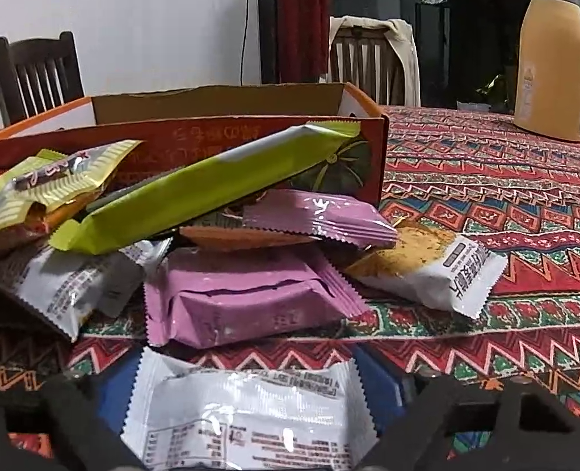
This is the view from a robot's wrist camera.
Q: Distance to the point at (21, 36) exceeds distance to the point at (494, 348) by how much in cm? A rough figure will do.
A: 76 cm
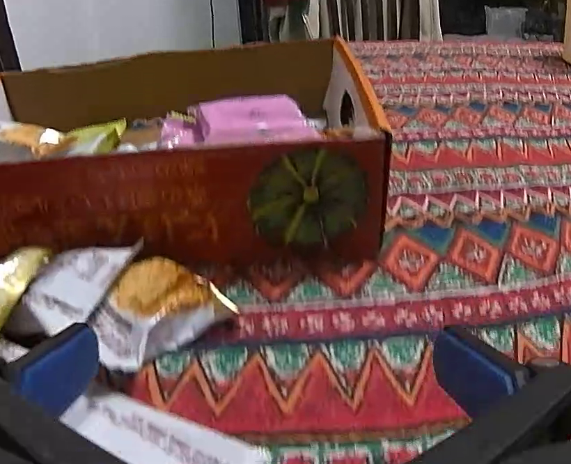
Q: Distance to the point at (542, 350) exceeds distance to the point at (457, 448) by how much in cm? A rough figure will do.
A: 14 cm
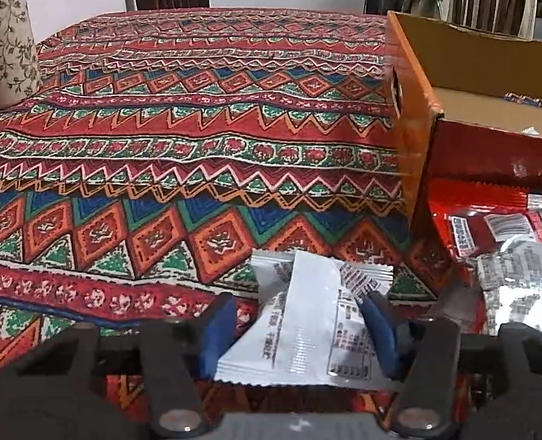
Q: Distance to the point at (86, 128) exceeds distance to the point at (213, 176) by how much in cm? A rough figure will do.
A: 5 cm
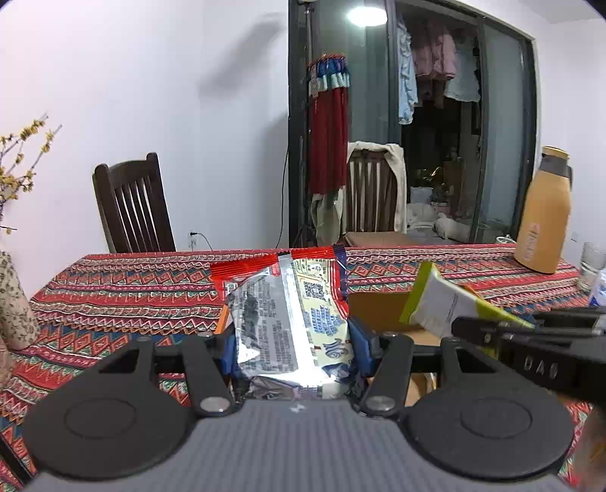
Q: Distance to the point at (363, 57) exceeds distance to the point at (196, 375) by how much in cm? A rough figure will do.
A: 161 cm
